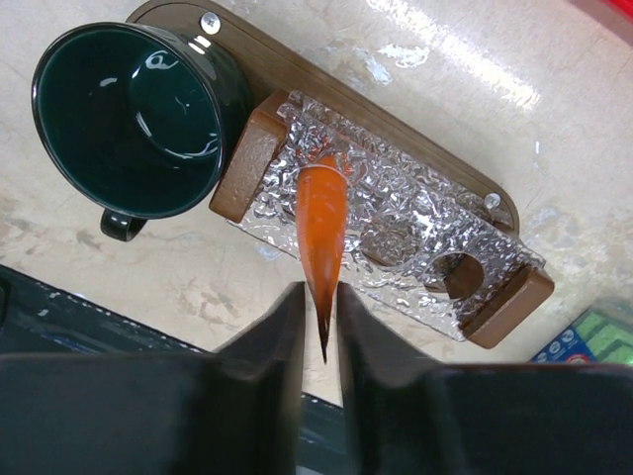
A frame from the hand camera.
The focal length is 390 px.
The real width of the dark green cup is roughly 108 millimeters.
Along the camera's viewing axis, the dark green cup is 243 millimeters out.
